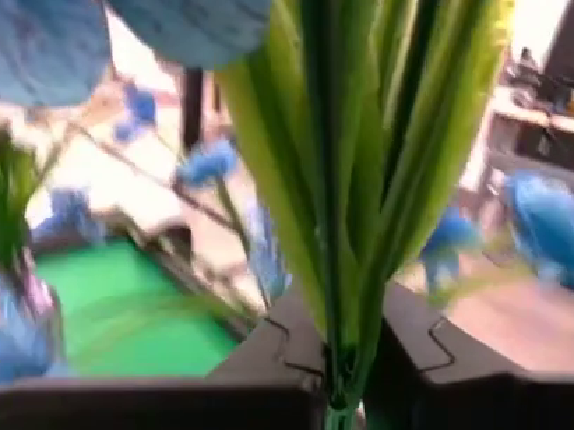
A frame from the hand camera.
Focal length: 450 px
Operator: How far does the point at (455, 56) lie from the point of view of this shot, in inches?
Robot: 2.7
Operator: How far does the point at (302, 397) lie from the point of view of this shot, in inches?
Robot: 1.4
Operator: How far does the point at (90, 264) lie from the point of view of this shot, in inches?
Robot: 21.7
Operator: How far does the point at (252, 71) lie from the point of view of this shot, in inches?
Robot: 2.6
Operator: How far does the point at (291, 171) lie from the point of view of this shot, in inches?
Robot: 2.8
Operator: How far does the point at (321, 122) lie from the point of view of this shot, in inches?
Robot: 2.6
